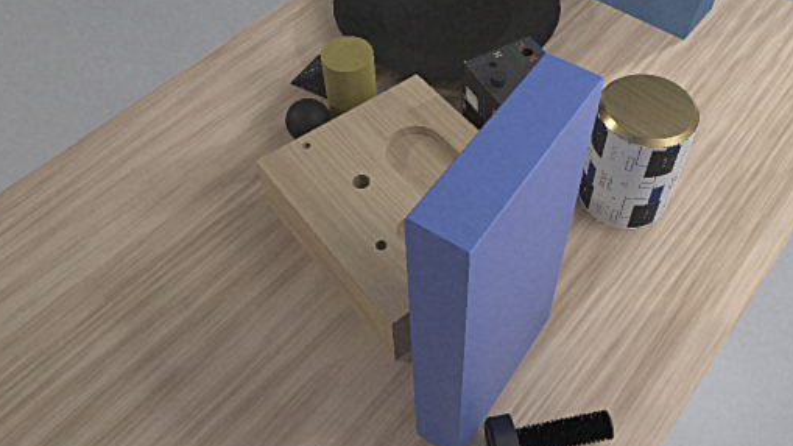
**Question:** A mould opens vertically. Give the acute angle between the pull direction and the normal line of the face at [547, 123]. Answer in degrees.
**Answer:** 0

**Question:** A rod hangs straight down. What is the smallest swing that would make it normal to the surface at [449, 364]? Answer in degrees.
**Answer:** 90

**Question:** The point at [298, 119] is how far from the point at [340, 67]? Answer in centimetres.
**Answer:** 5.7

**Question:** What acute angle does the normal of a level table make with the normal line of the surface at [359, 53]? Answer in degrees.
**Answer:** 0

